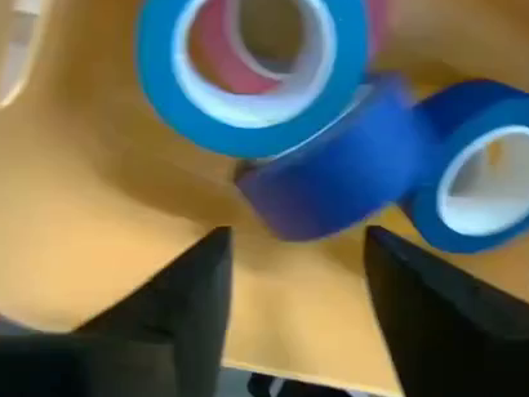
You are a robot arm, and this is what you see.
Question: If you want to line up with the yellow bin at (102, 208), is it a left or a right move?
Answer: left

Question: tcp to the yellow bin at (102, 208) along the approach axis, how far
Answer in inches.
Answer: 1.5 inches

